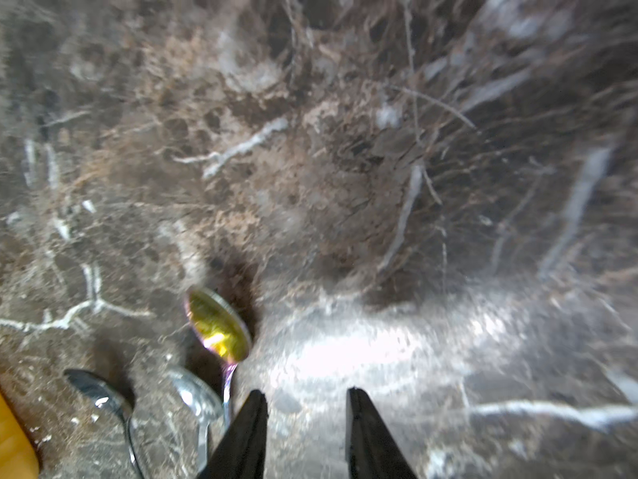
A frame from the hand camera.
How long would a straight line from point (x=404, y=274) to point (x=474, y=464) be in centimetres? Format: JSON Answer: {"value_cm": 9.2}
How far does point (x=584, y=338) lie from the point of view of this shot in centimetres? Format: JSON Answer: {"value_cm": 10.4}
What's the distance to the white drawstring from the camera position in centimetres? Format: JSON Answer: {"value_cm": null}
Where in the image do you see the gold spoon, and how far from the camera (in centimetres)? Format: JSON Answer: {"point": [219, 327], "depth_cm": 12.8}
